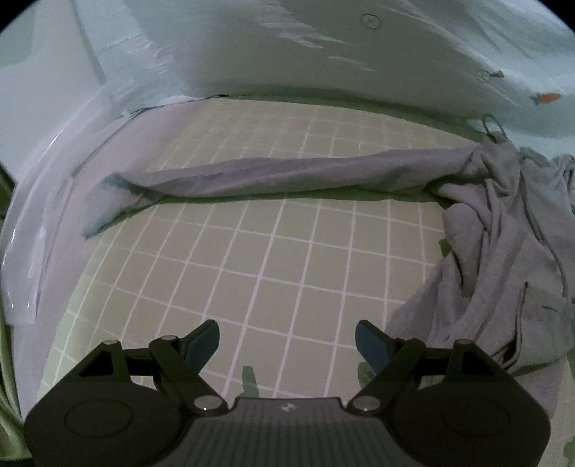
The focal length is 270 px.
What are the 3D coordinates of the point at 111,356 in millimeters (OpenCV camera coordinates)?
(-59, 35, 73)

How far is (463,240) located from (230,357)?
0.24 meters

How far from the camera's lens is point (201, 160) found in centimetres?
34.5

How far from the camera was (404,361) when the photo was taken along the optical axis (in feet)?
0.25

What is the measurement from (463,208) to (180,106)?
0.53m

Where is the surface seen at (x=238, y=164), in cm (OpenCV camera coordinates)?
(-5.7, -11.3, 31.6)

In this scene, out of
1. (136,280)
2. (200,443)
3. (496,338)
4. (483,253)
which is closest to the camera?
(200,443)

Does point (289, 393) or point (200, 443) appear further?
point (289, 393)

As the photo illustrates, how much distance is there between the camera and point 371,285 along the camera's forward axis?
234mm

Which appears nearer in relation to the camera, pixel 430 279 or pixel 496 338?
pixel 496 338

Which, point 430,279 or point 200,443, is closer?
point 200,443

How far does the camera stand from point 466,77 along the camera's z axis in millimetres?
281

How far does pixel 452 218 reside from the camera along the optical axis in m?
0.24

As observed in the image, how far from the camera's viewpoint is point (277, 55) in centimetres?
34.9

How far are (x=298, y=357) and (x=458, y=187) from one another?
0.27 metres

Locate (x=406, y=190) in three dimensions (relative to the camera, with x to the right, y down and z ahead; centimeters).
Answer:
(14.7, -7.7, 28.9)

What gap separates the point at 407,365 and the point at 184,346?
81 mm

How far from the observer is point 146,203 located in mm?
300

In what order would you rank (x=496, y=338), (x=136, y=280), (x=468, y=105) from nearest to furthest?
(x=496, y=338), (x=136, y=280), (x=468, y=105)

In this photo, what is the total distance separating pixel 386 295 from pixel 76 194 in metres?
0.47

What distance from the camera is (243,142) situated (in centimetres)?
36.0

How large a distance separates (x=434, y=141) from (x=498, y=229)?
213mm

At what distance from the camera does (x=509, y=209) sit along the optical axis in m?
0.24
